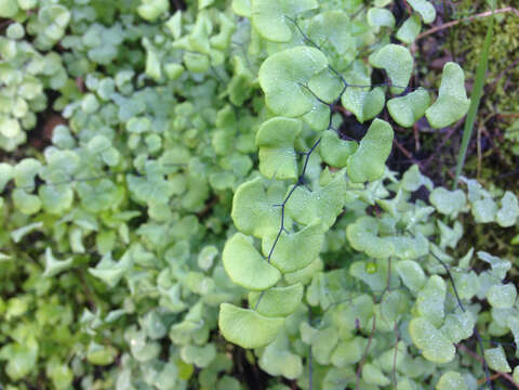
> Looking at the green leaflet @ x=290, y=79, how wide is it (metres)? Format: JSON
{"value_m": 0.016}
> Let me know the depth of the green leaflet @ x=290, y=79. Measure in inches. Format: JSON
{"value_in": 4.9}
